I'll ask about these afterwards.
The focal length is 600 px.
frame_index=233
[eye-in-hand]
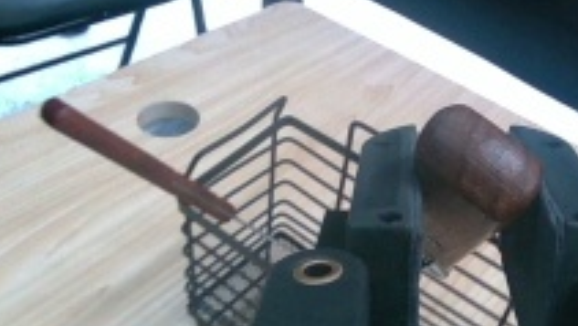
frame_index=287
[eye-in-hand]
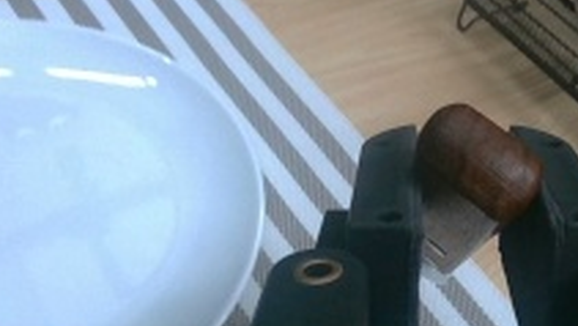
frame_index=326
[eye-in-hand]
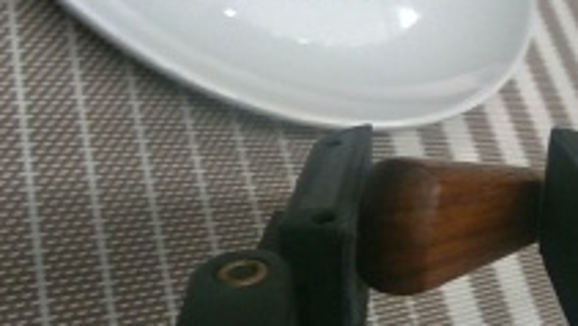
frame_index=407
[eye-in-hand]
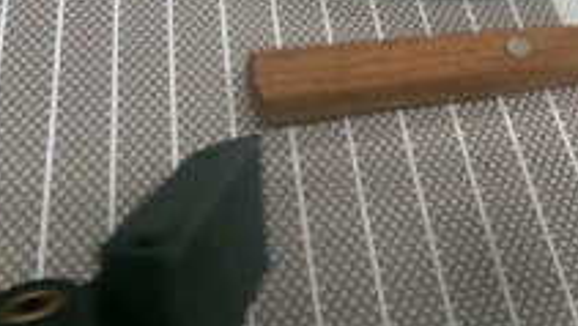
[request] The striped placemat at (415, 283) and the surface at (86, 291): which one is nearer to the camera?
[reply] surface at (86, 291)
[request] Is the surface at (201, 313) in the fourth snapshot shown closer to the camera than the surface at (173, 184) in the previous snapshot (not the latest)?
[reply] yes
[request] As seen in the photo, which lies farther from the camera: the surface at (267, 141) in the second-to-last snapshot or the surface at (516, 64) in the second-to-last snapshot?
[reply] surface at (516, 64) in the second-to-last snapshot
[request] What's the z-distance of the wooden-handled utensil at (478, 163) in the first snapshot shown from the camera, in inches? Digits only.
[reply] 3.3
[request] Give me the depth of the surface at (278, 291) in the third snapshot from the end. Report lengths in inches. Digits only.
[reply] 2.7
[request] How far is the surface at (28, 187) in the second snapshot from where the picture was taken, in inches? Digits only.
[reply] 10.8
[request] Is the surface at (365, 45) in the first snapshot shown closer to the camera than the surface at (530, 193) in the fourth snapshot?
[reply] no
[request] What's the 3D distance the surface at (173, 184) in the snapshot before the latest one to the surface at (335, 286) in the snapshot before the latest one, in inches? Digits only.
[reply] 3.6
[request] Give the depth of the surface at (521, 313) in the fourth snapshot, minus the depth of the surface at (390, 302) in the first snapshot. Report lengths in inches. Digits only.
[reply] 1.4
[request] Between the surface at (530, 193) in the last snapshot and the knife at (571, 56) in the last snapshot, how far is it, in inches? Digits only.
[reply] 1.4
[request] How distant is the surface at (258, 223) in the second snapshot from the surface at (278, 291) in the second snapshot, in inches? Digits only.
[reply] 7.4
